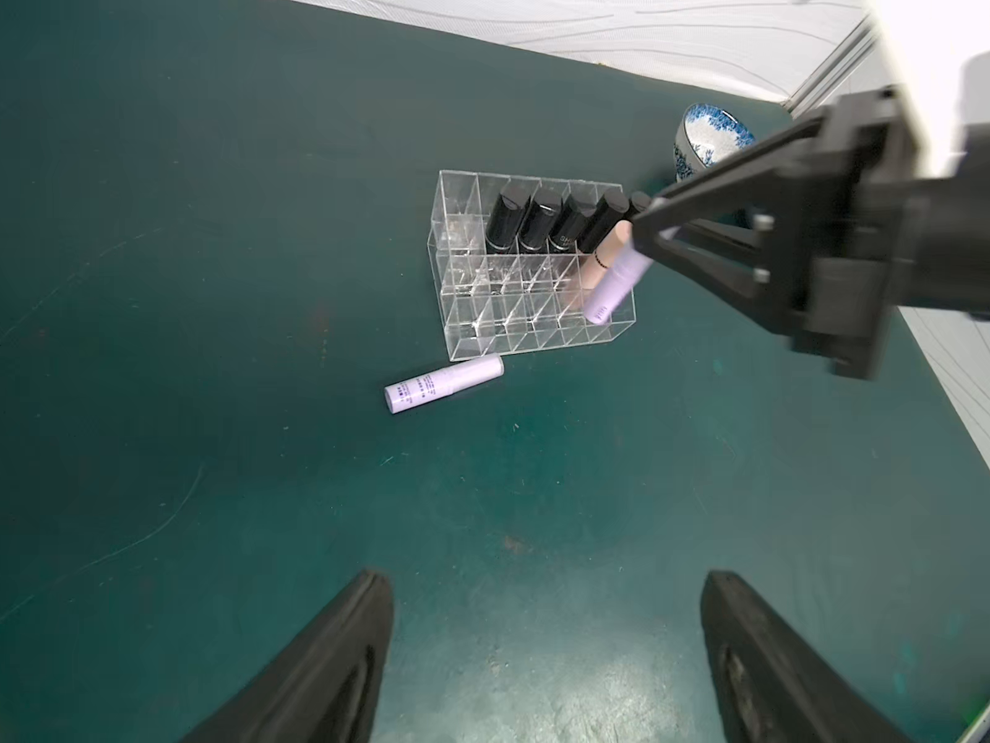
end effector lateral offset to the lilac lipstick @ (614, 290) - 41 millimeters to the right
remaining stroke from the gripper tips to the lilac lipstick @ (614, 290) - 181 millimeters
